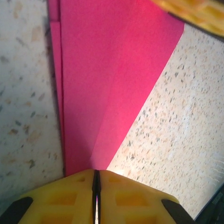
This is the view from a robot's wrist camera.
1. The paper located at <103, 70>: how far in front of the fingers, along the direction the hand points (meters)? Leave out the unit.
0.012
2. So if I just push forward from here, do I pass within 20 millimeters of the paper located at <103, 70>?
no
